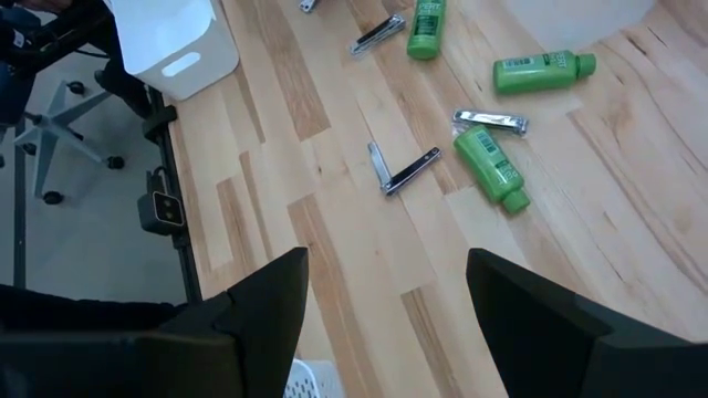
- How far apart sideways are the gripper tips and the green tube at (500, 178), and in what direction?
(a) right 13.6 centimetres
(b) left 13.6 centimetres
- a
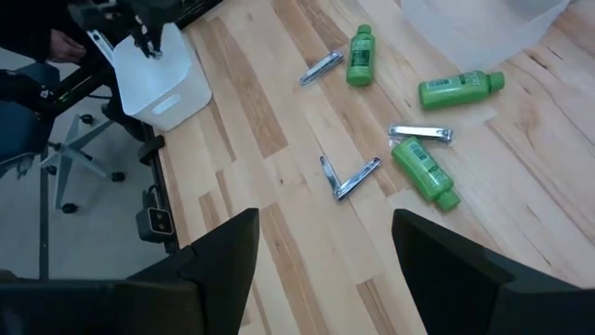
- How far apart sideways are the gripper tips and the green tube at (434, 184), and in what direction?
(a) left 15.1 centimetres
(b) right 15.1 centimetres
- b
